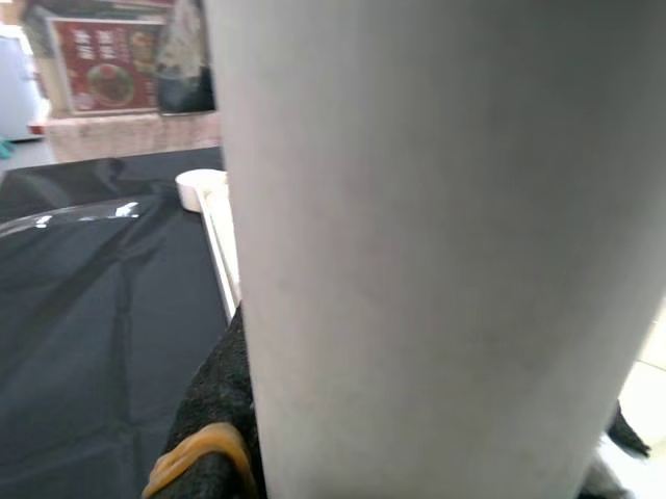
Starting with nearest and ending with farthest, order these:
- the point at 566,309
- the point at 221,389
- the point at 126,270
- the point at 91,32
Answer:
the point at 566,309 < the point at 221,389 < the point at 126,270 < the point at 91,32

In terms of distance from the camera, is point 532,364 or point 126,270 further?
point 126,270

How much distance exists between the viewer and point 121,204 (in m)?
0.53

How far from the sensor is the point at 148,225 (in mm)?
483

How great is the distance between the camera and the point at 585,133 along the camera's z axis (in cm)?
4.0

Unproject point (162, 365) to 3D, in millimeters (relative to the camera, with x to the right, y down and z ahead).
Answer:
(-124, 85, 300)

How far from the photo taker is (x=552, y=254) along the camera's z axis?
0.145ft

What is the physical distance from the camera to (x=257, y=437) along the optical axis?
0.222ft

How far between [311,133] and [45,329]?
37.7 cm

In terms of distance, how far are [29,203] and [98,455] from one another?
430 mm

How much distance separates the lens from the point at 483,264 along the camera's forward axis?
45mm

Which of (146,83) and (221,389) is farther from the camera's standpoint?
(146,83)

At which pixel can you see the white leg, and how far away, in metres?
[437, 251], 0.045 metres

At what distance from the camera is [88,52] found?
2.952 feet

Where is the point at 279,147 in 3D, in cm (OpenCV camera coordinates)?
(-0.6, -1.1, 4.7)

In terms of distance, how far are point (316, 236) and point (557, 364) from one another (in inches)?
1.28

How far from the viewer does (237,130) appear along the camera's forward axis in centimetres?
5.1

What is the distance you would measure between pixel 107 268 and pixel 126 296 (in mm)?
58
